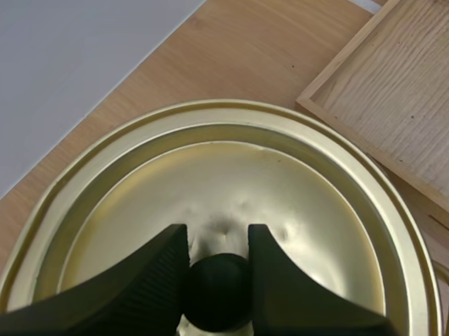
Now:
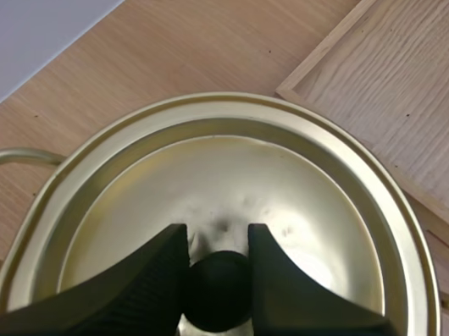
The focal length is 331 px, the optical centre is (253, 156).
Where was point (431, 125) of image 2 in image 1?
[434, 124]
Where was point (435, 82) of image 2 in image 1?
[438, 86]
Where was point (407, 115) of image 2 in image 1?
[412, 116]
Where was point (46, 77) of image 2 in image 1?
[116, 96]
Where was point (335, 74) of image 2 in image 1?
[348, 83]
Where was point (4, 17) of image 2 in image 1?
[85, 50]
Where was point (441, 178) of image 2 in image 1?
[442, 170]
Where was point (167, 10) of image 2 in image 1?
[208, 36]
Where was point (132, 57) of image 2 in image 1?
[181, 76]
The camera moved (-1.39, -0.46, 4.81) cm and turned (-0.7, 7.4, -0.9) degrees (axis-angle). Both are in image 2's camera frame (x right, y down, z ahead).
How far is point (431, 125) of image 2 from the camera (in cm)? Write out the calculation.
Match in image 1: (434, 124)
Lens distortion: small
Without the rotation = (434, 124) rotated by (0.7, -7.4, 0.9) degrees = (383, 124)
Parallax in x = 383 - 431 = -48 px
Pixels from centre = 383 - 253 = 130 px
Depth = (focal length * move right - pixels from centre * move ahead) / parallax = (331 * (-1.39) - 130 * 4.81) / (-48) = (-460.09 - 625.3) / (-48) = -1085.39 / (-48) = 22.6 cm
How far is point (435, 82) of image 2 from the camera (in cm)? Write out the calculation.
Match in image 1: (438, 86)
Lens distortion: small
Without the rotation = (438, 86) rotated by (0.7, -7.4, 0.9) degrees = (387, 89)
Parallax in x = 387 - 435 = -48 px
Pixels from centre = 387 - 253 = 134 px
Depth = (focal length * move right - pixels from centre * move ahead) / parallax = (331 * (-1.39) - 134 * 4.81) / (-48) = (-460.09 - 644.54) / (-48) = -1104.63 / (-48) = 23.0 cm
